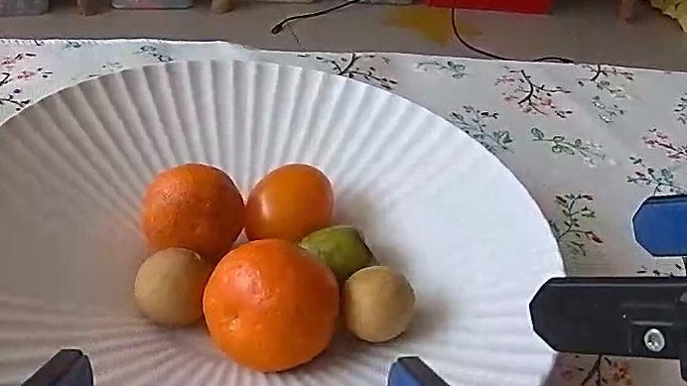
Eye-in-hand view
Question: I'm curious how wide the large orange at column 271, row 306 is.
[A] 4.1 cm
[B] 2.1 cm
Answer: [A] 4.1 cm

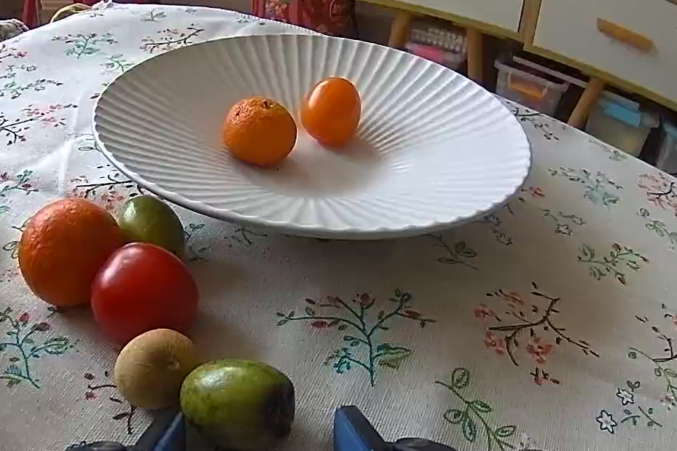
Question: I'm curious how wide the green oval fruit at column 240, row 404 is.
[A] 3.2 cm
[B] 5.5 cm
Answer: [A] 3.2 cm

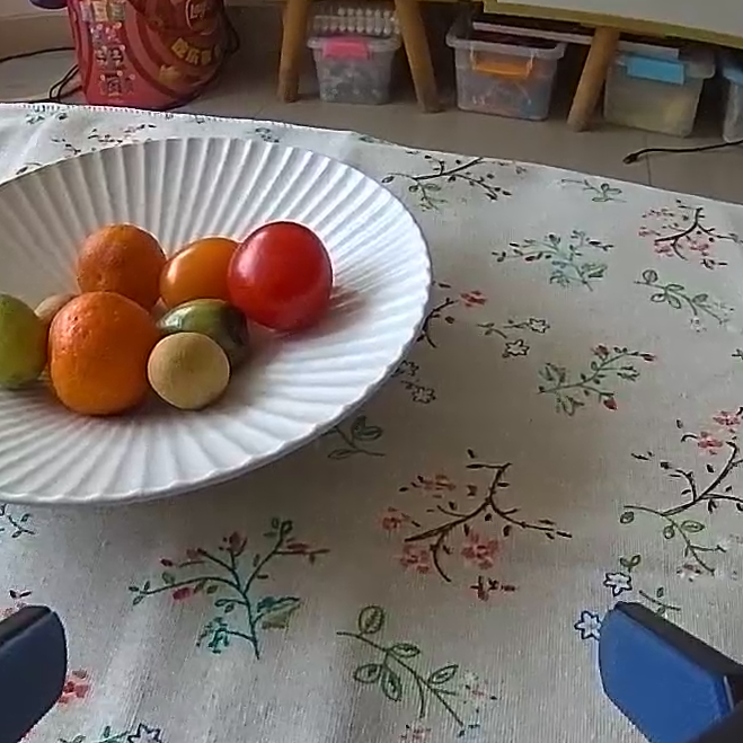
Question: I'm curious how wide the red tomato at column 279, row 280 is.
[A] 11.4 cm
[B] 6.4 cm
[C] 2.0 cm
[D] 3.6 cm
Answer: [D] 3.6 cm

